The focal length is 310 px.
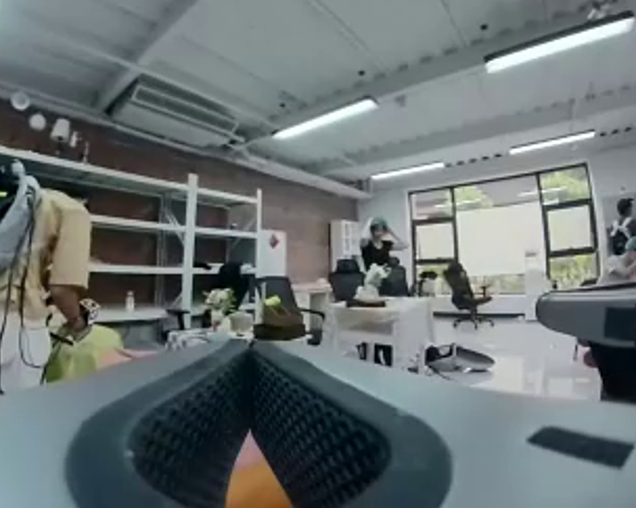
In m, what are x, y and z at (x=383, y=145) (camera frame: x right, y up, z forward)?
(1.095, 1.691, 4.903)

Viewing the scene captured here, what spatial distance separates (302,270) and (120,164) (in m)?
3.458

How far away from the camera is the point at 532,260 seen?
5.397 m

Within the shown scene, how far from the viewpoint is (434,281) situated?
6320mm

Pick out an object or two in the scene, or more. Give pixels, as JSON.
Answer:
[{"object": "orange pillow", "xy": [256, 496]}]

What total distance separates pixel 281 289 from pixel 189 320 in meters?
0.959

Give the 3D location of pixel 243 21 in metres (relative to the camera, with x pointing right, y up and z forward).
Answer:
(-0.486, 1.704, 1.883)

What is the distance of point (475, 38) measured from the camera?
2.242 m

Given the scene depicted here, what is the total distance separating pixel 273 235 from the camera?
406.4 centimetres

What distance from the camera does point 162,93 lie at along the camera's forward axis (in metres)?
2.406

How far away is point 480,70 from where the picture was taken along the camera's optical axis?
2.396 meters

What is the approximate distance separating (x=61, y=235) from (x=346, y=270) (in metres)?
3.609

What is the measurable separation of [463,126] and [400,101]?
1.462m

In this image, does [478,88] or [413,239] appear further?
[413,239]

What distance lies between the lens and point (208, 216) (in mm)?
3810

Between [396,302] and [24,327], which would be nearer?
[24,327]

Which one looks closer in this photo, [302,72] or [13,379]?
[13,379]

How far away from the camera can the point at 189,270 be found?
2.931m
